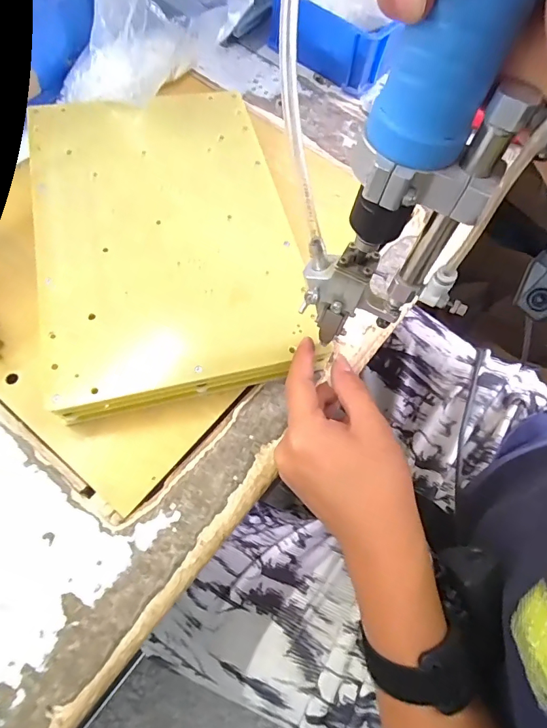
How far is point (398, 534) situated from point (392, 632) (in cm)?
5.8

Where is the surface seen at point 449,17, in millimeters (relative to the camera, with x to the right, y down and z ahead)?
(53, -104, 125)

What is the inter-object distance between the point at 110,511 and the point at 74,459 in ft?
0.148

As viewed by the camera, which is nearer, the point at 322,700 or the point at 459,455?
the point at 322,700

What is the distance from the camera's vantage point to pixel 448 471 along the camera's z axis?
1.317 feet

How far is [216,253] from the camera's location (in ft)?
1.089

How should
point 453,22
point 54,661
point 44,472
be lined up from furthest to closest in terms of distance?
point 44,472, point 54,661, point 453,22

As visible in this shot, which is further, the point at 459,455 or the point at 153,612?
the point at 459,455

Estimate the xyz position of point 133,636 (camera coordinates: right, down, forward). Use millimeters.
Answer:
(-82, 160, 244)

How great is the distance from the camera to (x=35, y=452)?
0.285 metres

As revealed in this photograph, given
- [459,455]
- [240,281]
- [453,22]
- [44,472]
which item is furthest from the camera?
[459,455]

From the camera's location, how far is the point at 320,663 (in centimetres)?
33.6

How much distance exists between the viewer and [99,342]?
0.289 metres

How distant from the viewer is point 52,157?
353 millimetres

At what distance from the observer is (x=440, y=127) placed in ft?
0.491

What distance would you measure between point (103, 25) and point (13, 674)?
469mm

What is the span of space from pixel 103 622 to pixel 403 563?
17.8 centimetres

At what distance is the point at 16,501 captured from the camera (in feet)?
0.885

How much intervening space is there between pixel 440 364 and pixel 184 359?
310 millimetres

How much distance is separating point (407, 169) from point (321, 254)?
8.1 cm

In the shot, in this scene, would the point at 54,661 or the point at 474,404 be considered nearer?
the point at 54,661

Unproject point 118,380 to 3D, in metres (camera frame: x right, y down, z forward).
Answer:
(-0.103, 0.011, 0.278)

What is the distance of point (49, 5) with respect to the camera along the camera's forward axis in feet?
1.240
